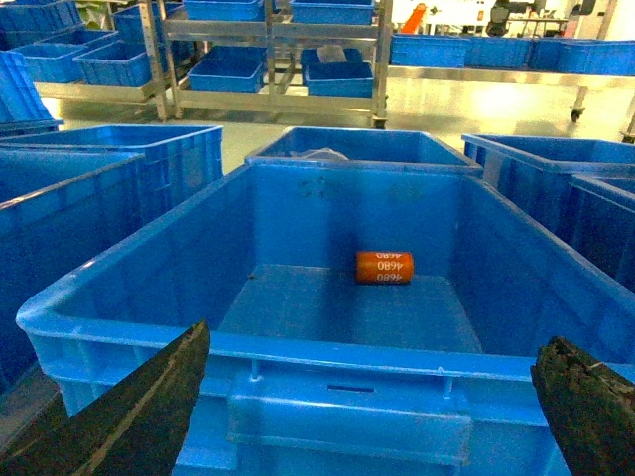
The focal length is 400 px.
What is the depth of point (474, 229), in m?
0.489
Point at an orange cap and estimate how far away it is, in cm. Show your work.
Location: (384, 268)
Opposite edges: (355, 267), (414, 267)
Size in pixels = 414 − 355 = 59 px
Actual size ≈ 8.0 cm
Distance = focal length × actual size / size in pixels = 400 × 8.0 / 59 = 54.2 cm
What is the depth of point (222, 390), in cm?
17.8
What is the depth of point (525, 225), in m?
0.352
